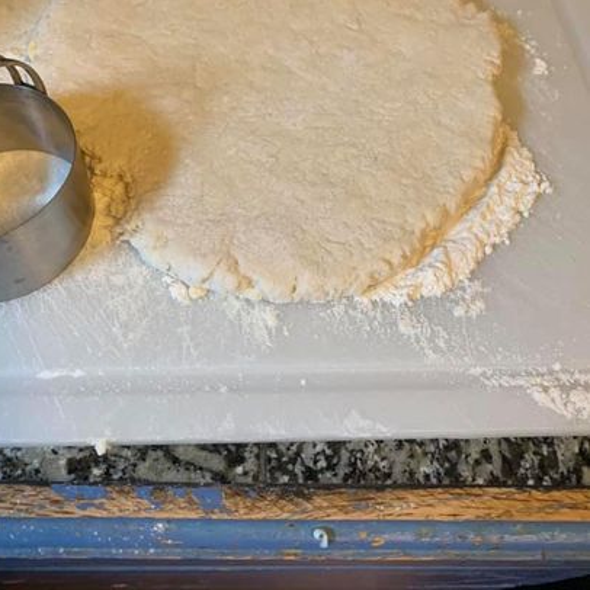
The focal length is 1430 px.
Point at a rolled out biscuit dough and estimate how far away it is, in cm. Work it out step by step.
Location: (281, 100)
Opposite edges: (41, 22), (494, 170)
Span in the image = sqrt((494 - 41)^2 + (170 - 22)^2) = 477 px
True span ≈ 23.5 cm
Depth = focal length * true span / span in the image = 1430 * 23.5 / 477 = 70.5 cm
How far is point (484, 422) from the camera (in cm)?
61.3
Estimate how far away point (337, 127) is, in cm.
69.5
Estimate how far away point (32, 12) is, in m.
0.740
